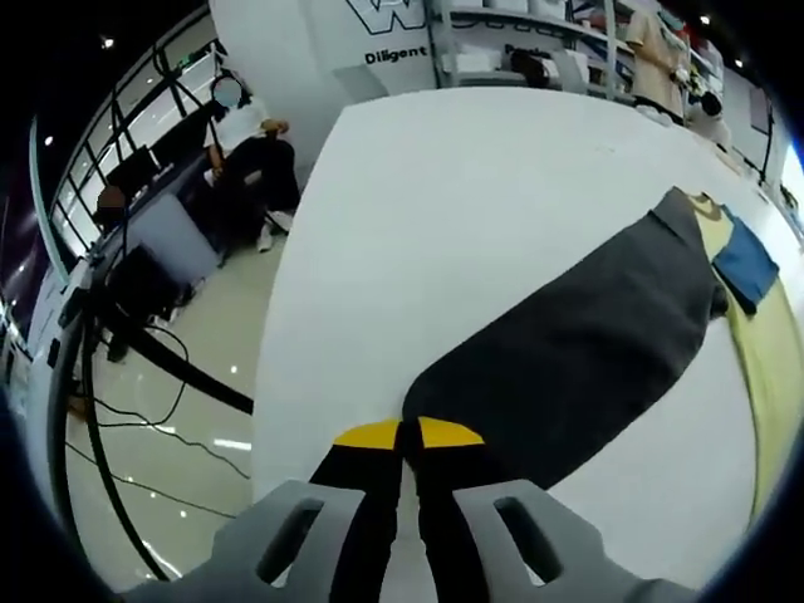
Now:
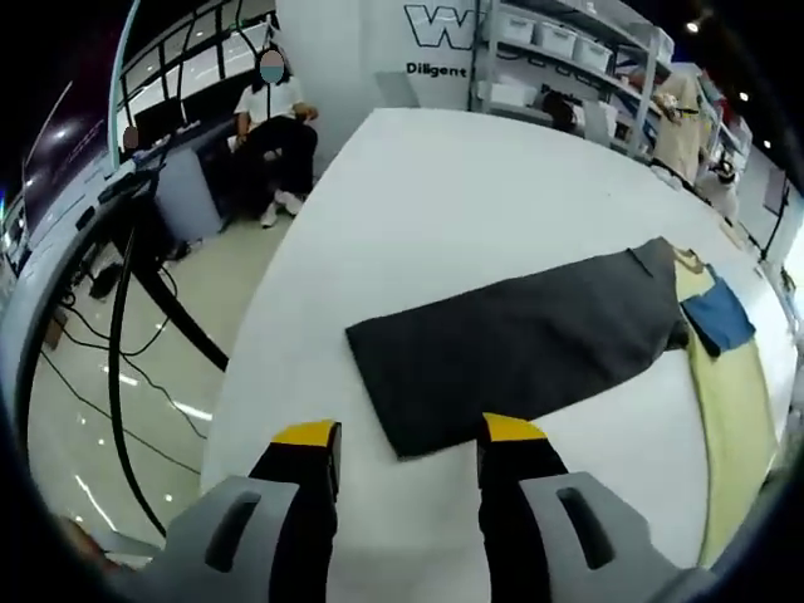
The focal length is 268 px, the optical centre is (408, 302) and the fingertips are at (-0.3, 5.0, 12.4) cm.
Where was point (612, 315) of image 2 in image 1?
[655, 301]
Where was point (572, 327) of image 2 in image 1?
[619, 329]
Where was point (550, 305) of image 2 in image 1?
[590, 308]
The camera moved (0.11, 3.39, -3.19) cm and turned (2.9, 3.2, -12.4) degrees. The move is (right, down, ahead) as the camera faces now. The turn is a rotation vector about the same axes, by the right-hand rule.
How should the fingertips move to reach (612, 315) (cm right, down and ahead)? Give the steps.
In image 1: (655, 301)
Lens distortion: too large to triangulate
Depth by eye ~ 17.6 cm
Right of the camera ~ 17.1 cm
Down from the camera ~ 1.2 cm
Offset = (right, down, depth) - fingertips = (17.1, 1.2, 17.6) - (-0.3, 5.0, 12.4) = (17.4, -3.8, 5.2) cm
Between the fingers? no
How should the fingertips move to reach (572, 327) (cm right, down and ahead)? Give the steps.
In image 1: (619, 329)
Lens distortion: too large to triangulate
Depth by eye ~ 16.5 cm
Right of the camera ~ 11.7 cm
Down from the camera ~ 1.8 cm
Offset = (right, down, depth) - fingertips = (11.7, 1.8, 16.5) - (-0.3, 5.0, 12.4) = (12.0, -3.2, 4.1) cm
Between the fingers? no
